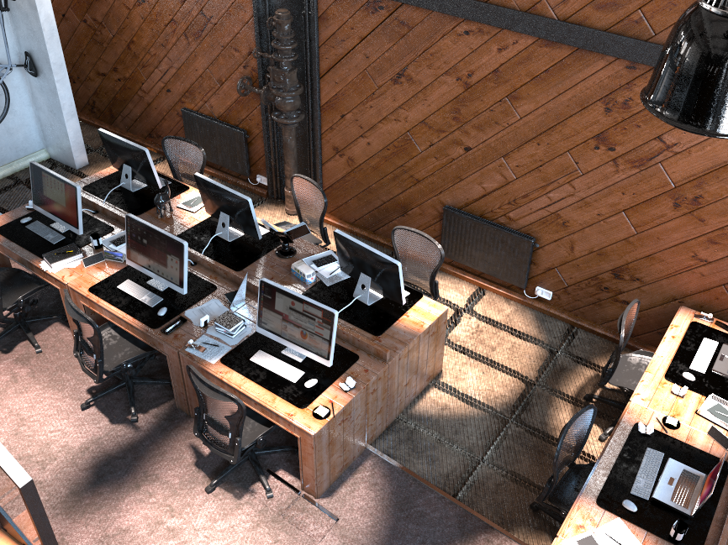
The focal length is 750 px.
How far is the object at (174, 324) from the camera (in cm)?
595.0
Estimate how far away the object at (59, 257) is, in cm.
654.5
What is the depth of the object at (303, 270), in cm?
656.2
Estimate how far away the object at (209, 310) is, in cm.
612.2
